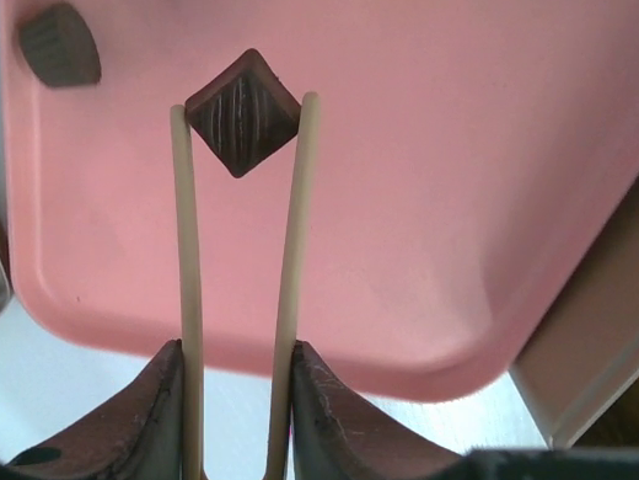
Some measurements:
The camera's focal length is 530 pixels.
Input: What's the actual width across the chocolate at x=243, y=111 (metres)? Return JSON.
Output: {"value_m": 0.022}
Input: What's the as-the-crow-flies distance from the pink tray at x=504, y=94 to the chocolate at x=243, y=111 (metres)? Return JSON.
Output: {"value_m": 0.111}
